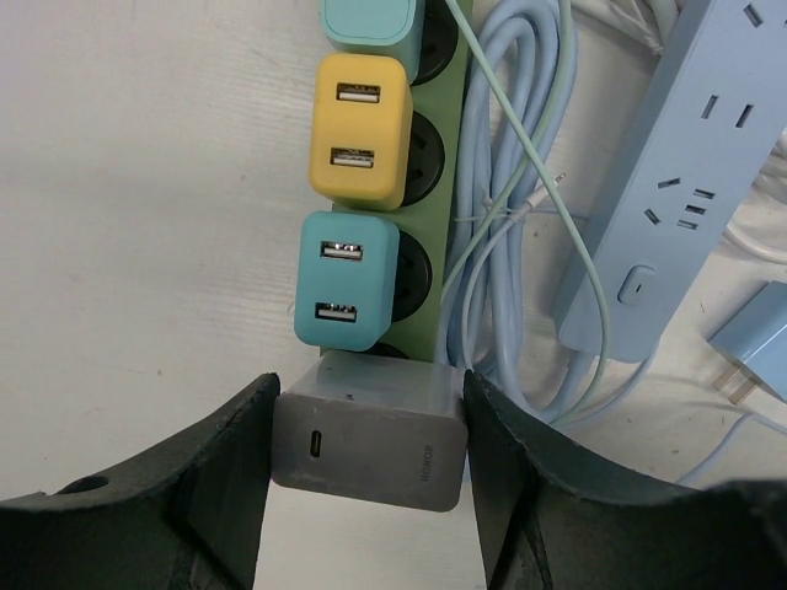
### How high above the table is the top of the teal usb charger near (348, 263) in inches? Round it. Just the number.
4

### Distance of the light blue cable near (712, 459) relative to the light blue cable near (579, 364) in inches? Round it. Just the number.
4

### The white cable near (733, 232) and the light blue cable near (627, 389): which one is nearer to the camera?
white cable

